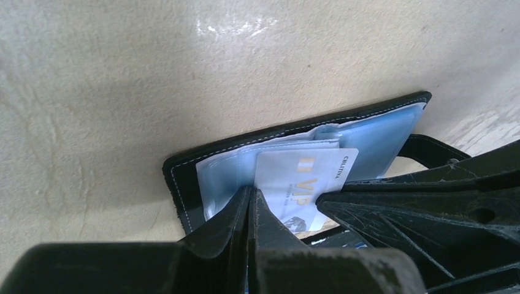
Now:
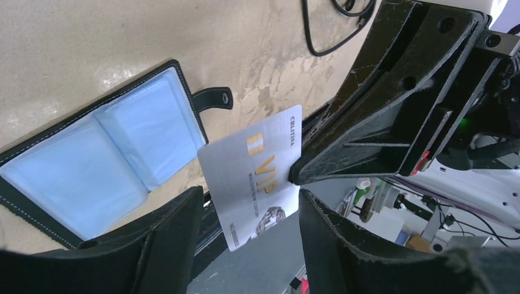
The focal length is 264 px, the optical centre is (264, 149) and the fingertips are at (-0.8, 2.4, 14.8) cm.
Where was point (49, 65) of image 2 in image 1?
[321, 54]
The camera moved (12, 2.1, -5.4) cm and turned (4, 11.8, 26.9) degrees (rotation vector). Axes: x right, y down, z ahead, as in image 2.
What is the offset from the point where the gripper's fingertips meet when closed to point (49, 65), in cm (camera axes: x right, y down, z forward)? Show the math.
Same point in image 1: (321, 54)
Lens distortion: small
Without the rotation = (321, 54) rotated by (-4, -11.8, -26.9) degrees = (224, 72)
Parallax in x = 224 - 49 = 175 px
Pixels from centre = 224 - 264 = -40 px
Depth = (focal length * move right - pixels from centre * move ahead) / parallax = (264 * 12 - (-40) * (-5.4)) / 175 = (3168 - 216) / 175 = 2952 / 175 = 16.9 cm
Right of the camera ~ -13.9 cm
Down from the camera ~ -5.5 cm
From the fingertips = (right, down, depth) - fingertips = (-13.9, -5.5, 16.9) - (-0.8, 2.4, 14.8) = (-13.1, -7.9, 2.1) cm
If I closed now, would that point be between the fingertips? no
